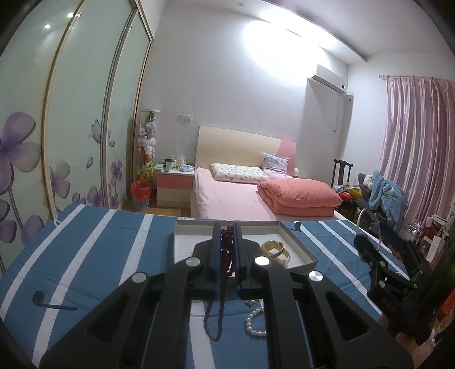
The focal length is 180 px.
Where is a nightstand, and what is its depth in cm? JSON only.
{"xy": [174, 185], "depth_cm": 201.3}
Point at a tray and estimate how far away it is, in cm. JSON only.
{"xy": [188, 232], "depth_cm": 45.4}
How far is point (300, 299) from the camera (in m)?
0.061
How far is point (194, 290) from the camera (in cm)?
6.5
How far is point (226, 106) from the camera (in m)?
2.192
